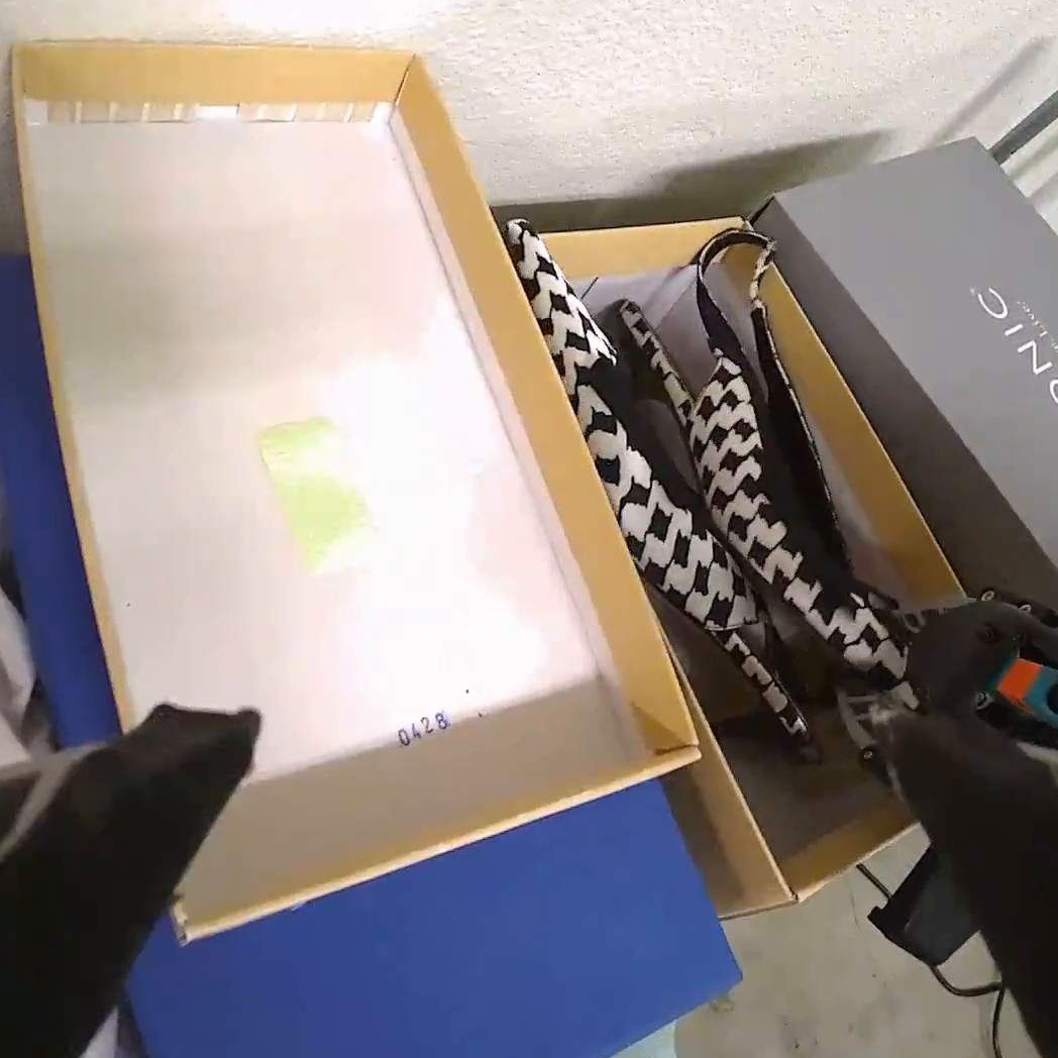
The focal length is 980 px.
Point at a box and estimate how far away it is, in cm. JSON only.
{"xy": [334, 490], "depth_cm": 31.2}
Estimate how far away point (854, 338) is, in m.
0.446
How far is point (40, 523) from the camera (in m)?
0.285
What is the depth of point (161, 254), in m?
0.325
